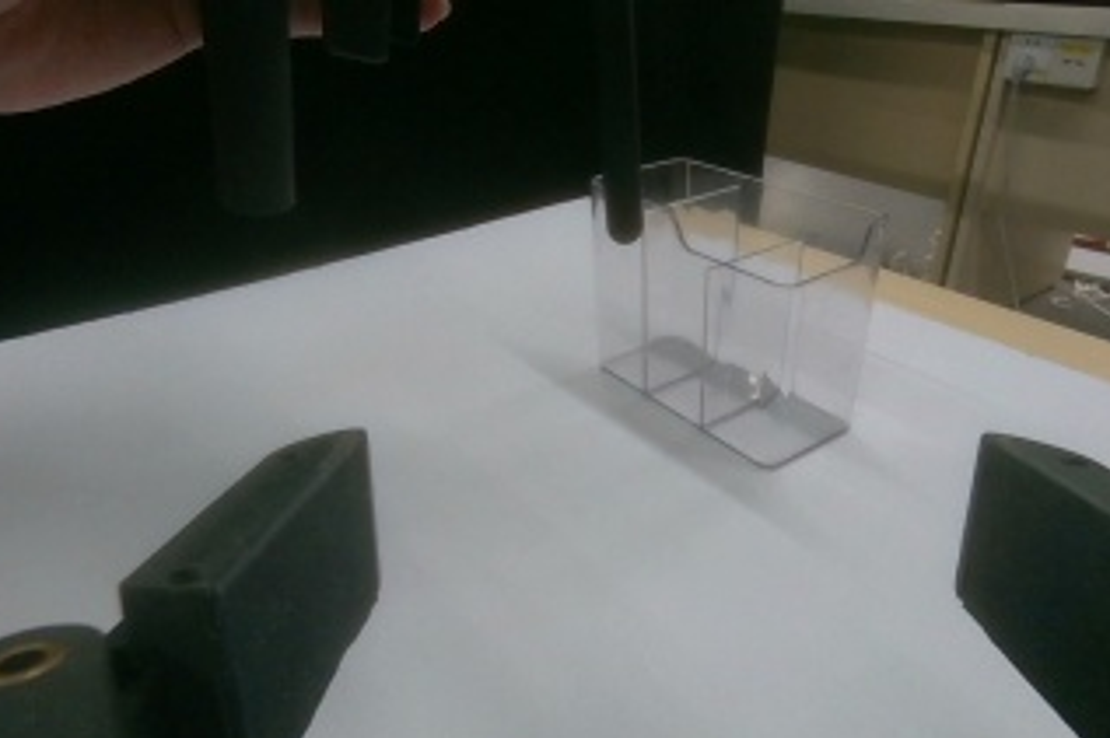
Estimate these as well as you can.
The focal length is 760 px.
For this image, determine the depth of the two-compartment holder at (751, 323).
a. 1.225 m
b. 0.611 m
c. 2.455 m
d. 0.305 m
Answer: d
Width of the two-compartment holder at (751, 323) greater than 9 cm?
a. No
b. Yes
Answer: b
